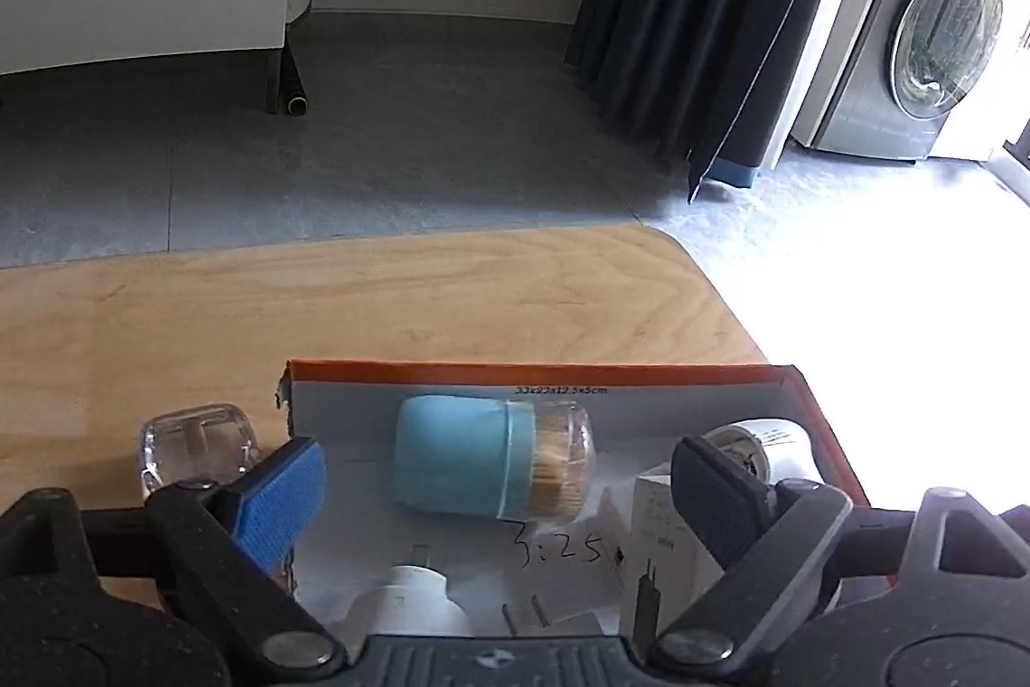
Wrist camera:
Pick the farther one: the orange-rimmed cardboard box or the blue toothpick jar. Answer in a sentence.
Comparing the blue toothpick jar and the orange-rimmed cardboard box, the more distant object is the orange-rimmed cardboard box.
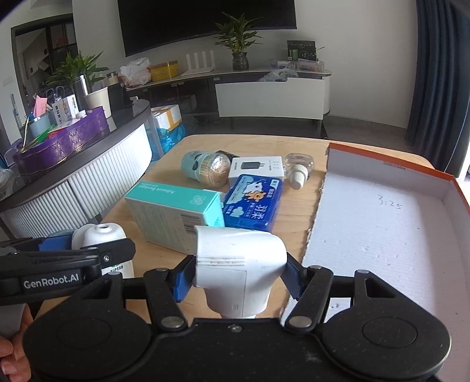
Pick the farther one: the orange-rimmed box near (382, 223) or the toothpick jar. Answer in a sentence.
Comparing the toothpick jar and the orange-rimmed box near (382, 223), the more distant object is the toothpick jar.
